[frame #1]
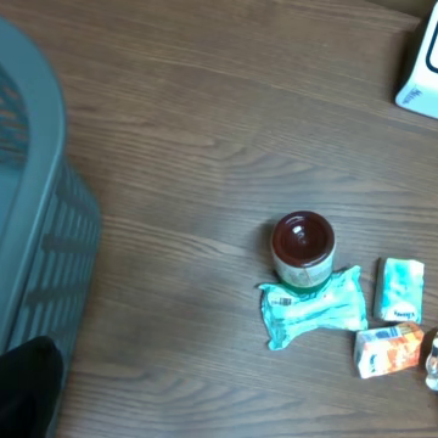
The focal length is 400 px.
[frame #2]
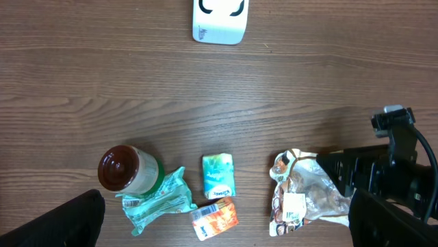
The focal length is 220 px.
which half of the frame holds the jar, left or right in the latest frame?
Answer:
Left.
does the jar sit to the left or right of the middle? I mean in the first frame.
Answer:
Right.
